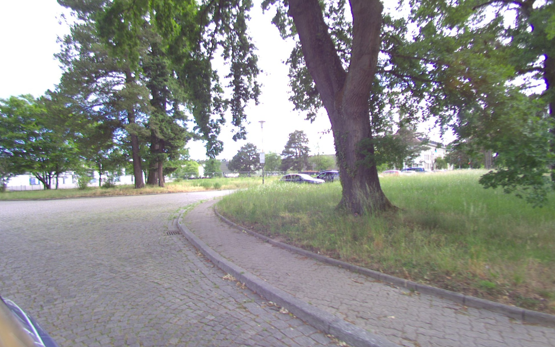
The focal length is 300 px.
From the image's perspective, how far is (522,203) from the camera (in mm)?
10003

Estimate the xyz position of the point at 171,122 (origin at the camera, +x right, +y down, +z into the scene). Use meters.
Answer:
(-9.53, -4.43, 26.93)

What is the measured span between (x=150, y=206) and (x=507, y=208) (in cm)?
1561

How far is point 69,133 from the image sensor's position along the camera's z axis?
80.6ft

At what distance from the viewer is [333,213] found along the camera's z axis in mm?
8323

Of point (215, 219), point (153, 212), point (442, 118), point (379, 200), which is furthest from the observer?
point (153, 212)

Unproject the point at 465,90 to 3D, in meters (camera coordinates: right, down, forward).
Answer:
(4.42, -1.90, 7.24)

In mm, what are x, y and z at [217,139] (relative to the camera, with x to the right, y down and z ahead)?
(-2675, -1474, 13358)

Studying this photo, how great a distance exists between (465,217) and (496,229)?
6.26 ft

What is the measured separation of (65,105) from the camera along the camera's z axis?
862 inches

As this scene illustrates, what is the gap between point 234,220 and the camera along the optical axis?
9.22m

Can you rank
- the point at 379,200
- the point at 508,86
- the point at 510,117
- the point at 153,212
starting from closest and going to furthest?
1. the point at 508,86
2. the point at 510,117
3. the point at 379,200
4. the point at 153,212

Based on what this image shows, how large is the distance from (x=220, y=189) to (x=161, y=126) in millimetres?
9008

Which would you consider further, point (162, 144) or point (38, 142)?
point (38, 142)

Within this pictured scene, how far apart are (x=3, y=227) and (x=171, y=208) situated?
22.7 feet

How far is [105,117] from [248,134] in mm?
19694

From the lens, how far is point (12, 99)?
3464cm

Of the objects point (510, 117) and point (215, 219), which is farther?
point (215, 219)

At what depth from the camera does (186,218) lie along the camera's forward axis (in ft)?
35.4

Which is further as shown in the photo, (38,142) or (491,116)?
(38,142)

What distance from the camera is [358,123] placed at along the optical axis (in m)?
7.84

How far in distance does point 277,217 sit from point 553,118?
6186 millimetres

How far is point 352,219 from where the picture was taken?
756 centimetres
